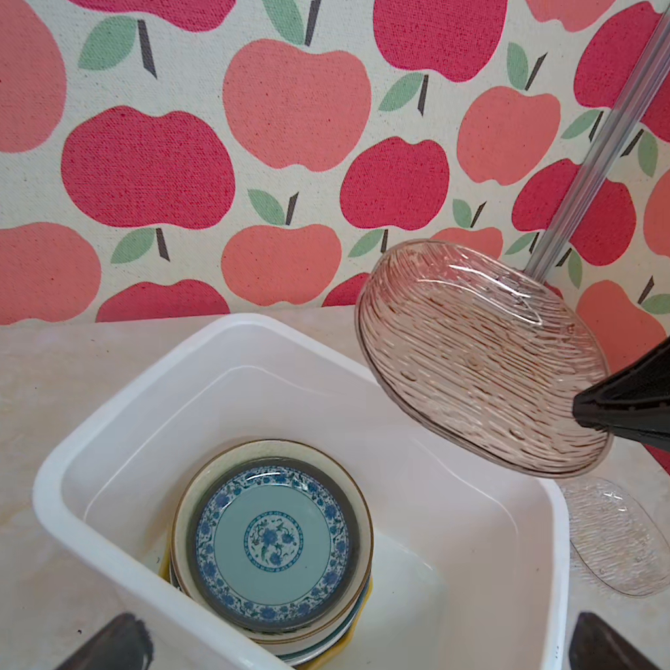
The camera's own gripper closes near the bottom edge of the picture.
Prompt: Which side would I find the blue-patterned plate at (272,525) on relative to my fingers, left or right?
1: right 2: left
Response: 2

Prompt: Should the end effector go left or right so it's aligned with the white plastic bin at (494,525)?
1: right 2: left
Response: 1

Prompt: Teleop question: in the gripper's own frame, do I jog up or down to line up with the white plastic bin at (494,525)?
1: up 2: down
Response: 2

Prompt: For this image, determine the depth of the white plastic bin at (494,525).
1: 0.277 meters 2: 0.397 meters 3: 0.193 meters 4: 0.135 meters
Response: 2

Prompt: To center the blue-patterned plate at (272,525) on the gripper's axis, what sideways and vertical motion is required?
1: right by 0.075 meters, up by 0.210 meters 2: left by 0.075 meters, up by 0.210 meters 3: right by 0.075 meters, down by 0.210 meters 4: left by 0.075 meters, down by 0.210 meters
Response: 4

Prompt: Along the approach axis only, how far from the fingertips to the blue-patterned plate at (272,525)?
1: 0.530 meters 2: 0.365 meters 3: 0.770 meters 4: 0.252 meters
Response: 4

